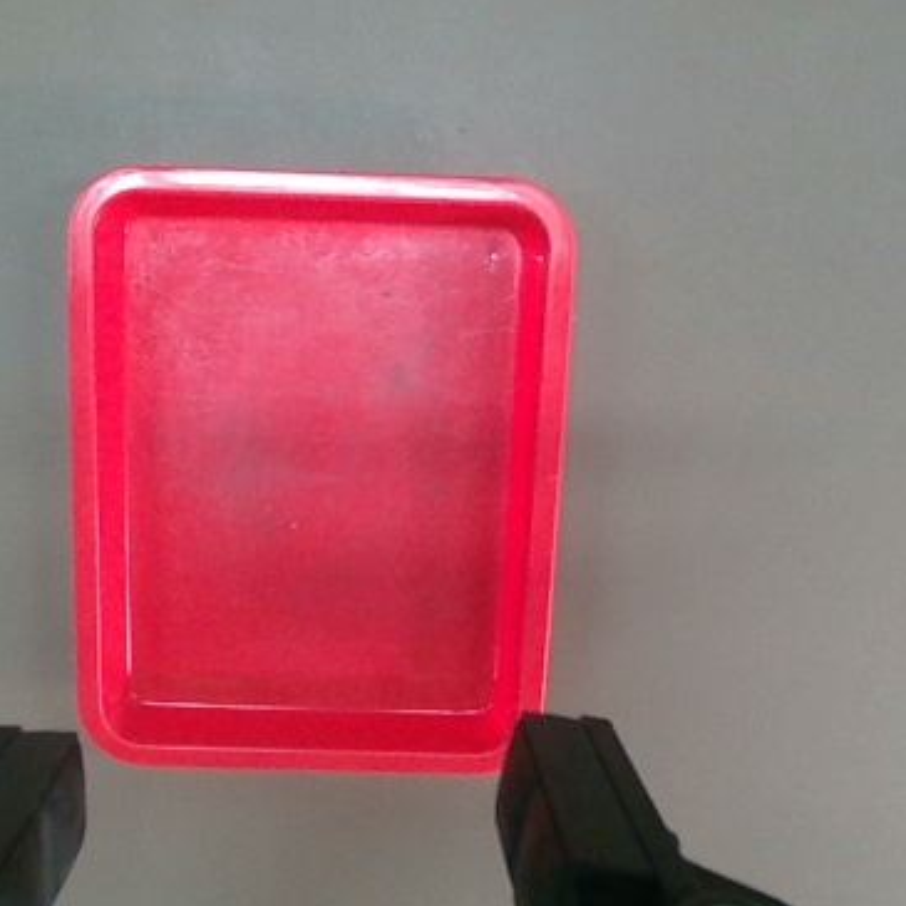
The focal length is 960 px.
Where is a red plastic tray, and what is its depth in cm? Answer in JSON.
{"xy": [318, 358], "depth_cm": 53.6}
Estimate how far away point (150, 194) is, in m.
0.501
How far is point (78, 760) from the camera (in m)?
0.184
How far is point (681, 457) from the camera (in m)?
0.547
